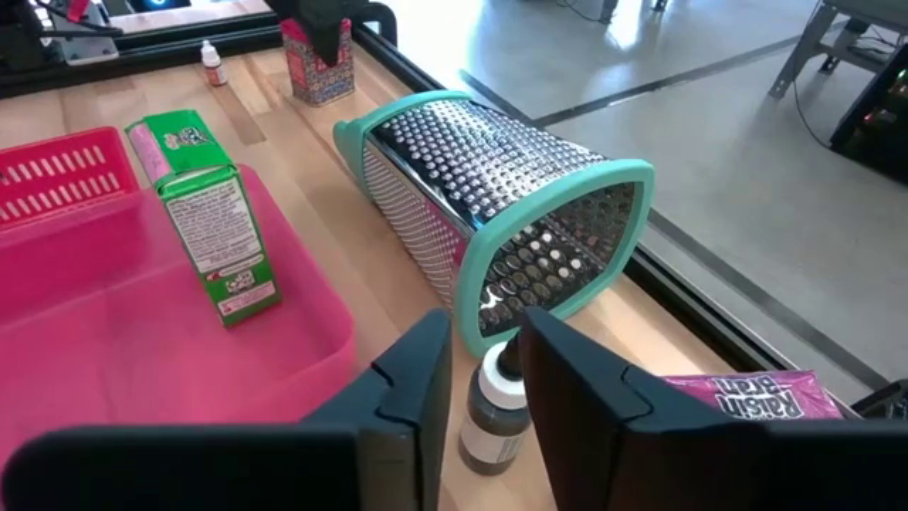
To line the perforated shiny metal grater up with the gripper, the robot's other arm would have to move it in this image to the left.
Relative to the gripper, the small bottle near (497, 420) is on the right.
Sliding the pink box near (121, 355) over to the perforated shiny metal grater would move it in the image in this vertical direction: up.
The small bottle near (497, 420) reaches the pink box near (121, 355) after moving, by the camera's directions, 23.5 centimeters left, 1.0 centimeters up and 8.5 centimeters forward.
